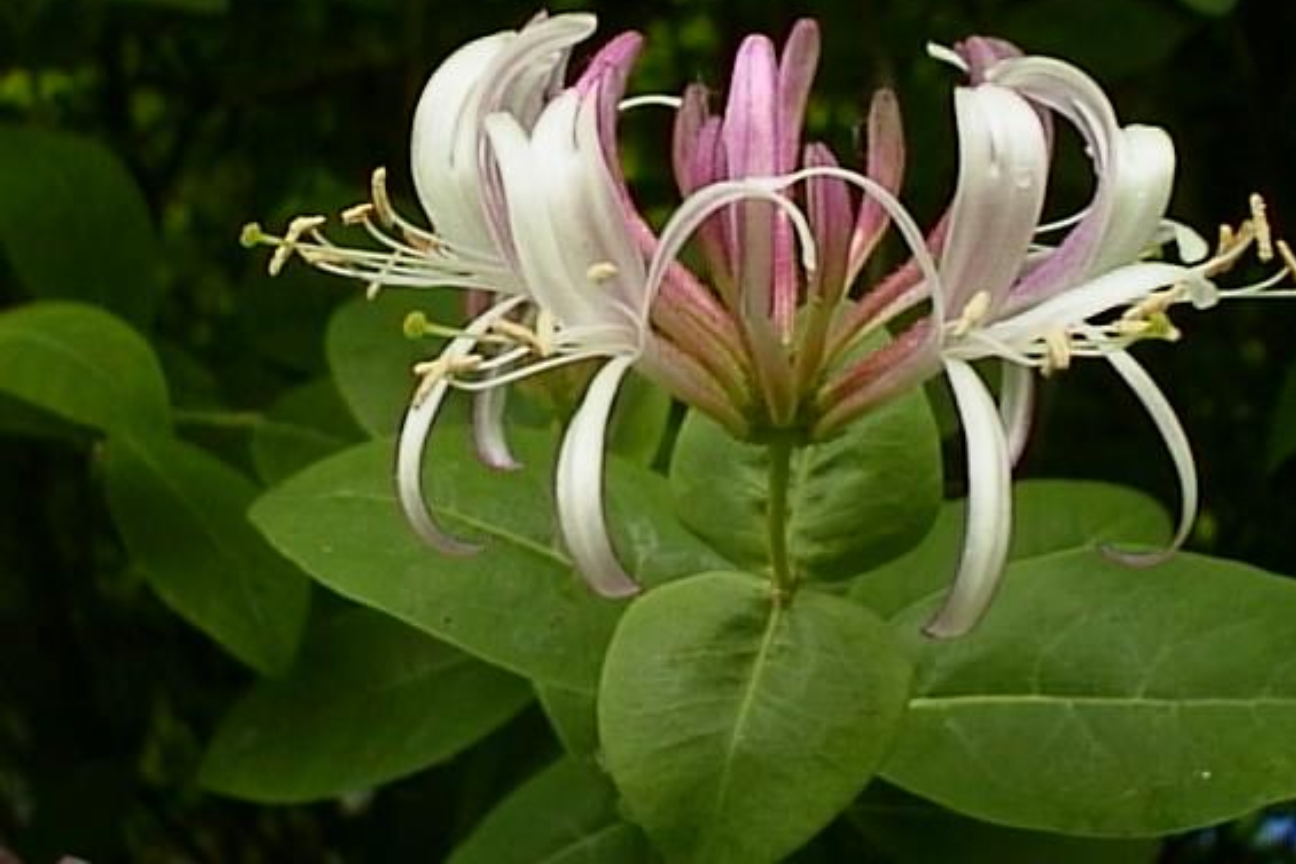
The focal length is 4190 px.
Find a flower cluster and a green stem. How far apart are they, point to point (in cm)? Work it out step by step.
Flower cluster: pixel (778, 262), depth ~ 27.7 cm
Green stem: pixel (778, 521), depth ~ 28.3 cm
Difference in the image plane ~ 1.7 cm
Depth difference = 28.3 - 27.7 = 0.6 cm
Straight-line distance = sqrt(difference in the image plane**2 + depth difference**2) = sqrt(1.7**2 + 0.6**2) = 1.8 cm
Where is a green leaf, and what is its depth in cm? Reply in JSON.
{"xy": [1161, 700], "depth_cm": 29.0}
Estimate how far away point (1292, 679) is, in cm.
29.1
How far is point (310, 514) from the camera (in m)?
0.31
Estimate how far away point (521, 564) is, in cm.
29.9
